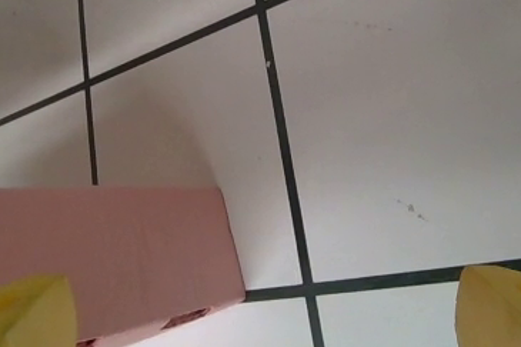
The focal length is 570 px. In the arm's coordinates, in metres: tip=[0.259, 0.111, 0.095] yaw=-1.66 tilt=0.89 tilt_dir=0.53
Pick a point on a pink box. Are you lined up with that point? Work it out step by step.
Pink box: pixel (147, 259)
Where the gripper would land if lowered vertically: (436, 266)
Gap right in the picture ≈ -0.072 m
Gap up in the picture ≈ 0.003 m
Picture right, in the arm's axes = (cos(yaw), sin(yaw)) = (cos(-1.66), sin(-1.66)) = (-0.089, -0.996)
Picture up, in the arm's axes = (-sin(yaw), cos(yaw)) = (0.996, -0.089)
Move = gap right × picture right + gap up × picture up = -0.072 × (-0.089, -0.996) + 0.003 × (0.996, -0.089) = (0.009, 0.071) m
New position = tip + move = (0.259, 0.111) + (0.009, 0.071) = (0.268, 0.182) m
Distance to move = √(0.009² + 0.071²) = 0.072 m
Lined up (within 0.02 m)? 0.072 ≥ 0.02, so no
